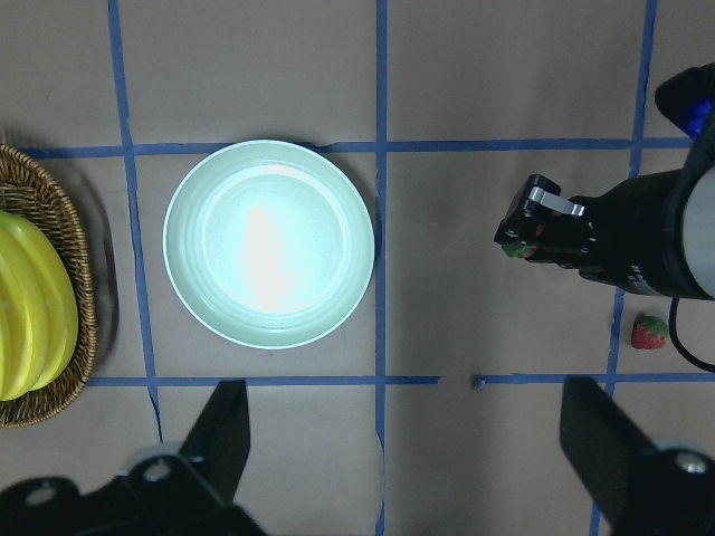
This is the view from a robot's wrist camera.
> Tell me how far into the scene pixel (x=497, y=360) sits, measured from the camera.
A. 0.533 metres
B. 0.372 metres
A
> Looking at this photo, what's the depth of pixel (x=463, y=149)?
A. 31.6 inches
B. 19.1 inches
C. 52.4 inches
B
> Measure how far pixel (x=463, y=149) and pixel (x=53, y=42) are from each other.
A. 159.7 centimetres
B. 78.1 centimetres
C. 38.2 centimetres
C
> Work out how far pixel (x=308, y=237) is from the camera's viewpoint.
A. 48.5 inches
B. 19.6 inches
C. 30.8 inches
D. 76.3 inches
B
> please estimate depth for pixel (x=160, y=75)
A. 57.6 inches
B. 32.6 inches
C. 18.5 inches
C
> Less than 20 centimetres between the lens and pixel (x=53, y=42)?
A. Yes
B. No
B
